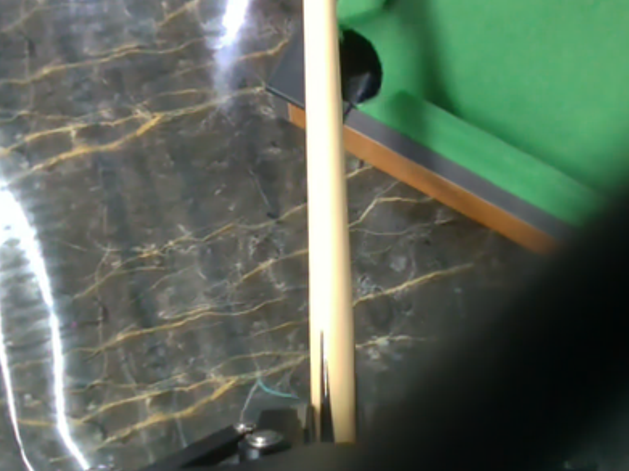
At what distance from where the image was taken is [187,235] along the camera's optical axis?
39.2 cm

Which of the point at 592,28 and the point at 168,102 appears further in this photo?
the point at 168,102

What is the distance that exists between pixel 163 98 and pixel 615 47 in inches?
9.12

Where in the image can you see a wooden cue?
(328, 176)

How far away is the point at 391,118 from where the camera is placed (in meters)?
0.323

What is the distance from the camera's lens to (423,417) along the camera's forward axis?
375mm

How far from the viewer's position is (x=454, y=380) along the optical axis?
15.09 inches

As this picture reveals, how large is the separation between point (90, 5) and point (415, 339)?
0.250 metres

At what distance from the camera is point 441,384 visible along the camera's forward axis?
38.2cm

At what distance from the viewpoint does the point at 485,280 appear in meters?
0.391

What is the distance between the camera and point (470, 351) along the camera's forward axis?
38.9 cm

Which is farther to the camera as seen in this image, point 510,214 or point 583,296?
point 583,296

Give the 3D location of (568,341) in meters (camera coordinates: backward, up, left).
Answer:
(-0.391, -0.058, -0.138)

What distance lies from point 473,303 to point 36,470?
0.802 ft

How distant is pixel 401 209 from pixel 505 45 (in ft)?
0.336

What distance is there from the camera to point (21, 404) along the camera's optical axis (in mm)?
388

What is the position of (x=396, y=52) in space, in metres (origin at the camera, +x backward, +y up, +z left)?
(-0.340, 0.087, -0.039)
